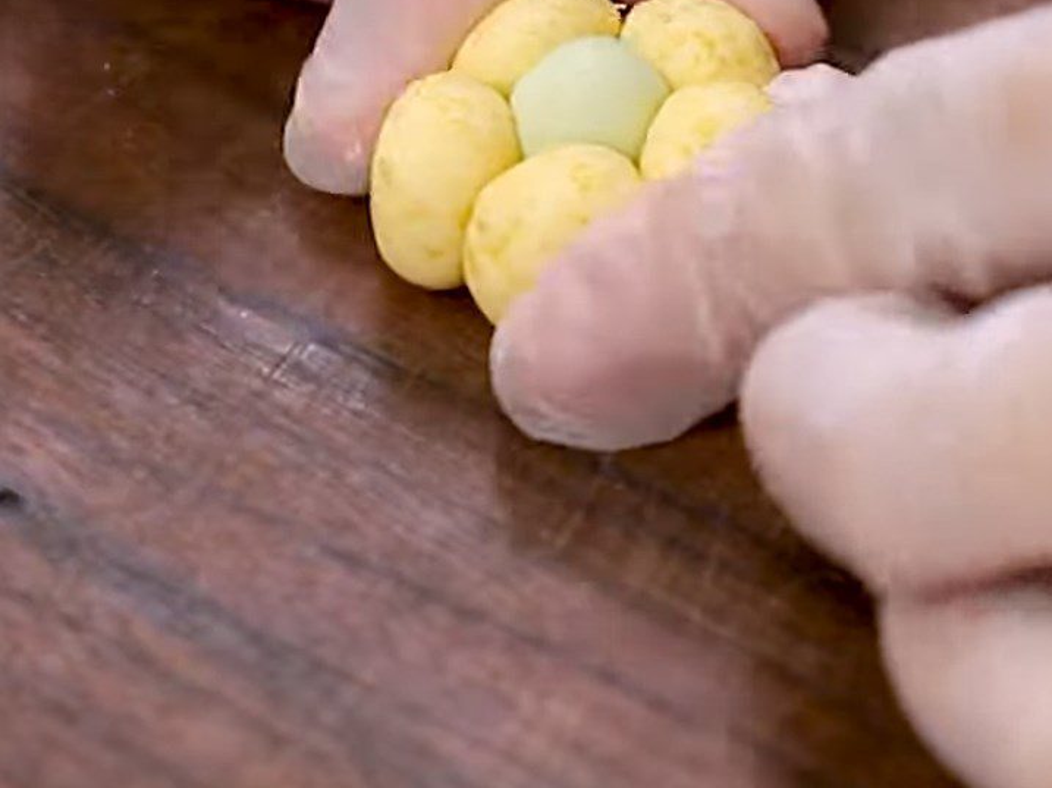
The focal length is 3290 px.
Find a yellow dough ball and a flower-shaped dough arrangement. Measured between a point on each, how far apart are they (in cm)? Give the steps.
Yellow dough ball: pixel (436, 173), depth: about 25.0 cm
Flower-shaped dough arrangement: pixel (553, 131), depth: about 25.2 cm
Gap in the image plane: about 1.0 cm
Depth gap = 25.2 - 25.0 = 0.2 cm
Distance = sqrt(gap in the image plane^2 + depth gap^2) = sqrt(1.0^2 + 0.2^2) = 1.0 cm
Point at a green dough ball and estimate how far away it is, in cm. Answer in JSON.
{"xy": [589, 97], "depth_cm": 25.2}
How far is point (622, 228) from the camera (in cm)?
23.7
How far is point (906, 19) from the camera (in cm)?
27.7
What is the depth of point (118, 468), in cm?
25.0
